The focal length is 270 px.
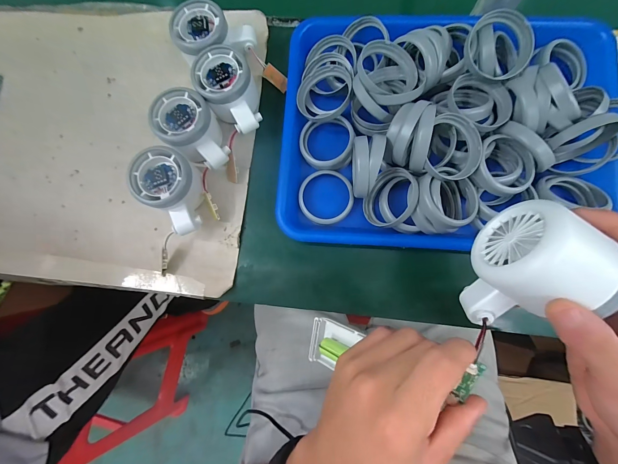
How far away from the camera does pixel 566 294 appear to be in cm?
14.3

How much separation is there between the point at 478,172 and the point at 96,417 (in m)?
1.071

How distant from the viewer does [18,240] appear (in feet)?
0.971

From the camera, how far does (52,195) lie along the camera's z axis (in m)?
0.305

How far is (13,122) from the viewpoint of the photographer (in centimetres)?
32.5

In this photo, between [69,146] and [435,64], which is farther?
[69,146]

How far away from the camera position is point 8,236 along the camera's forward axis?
0.299 meters

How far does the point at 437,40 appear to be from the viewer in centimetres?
25.8

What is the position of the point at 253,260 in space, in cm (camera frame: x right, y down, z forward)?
(-5.9, 3.0, 29.0)

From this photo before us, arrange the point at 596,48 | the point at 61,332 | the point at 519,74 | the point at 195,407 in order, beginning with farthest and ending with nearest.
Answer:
the point at 195,407
the point at 61,332
the point at 596,48
the point at 519,74

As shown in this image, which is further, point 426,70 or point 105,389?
point 105,389

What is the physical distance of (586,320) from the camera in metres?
0.137

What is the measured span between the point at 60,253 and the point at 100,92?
19.4 cm

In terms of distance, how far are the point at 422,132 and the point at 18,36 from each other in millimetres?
499

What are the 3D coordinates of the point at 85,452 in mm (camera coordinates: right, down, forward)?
(-470, 463, 576)

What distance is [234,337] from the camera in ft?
3.129

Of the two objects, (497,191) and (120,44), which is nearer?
(497,191)

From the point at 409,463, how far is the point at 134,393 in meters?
1.138

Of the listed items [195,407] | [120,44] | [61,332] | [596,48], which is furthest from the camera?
[195,407]

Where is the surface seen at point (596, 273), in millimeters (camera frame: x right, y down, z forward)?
(150, 22, 143)

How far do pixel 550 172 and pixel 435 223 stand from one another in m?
0.141

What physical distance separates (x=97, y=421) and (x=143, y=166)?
0.893m

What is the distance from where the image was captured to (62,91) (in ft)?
1.071
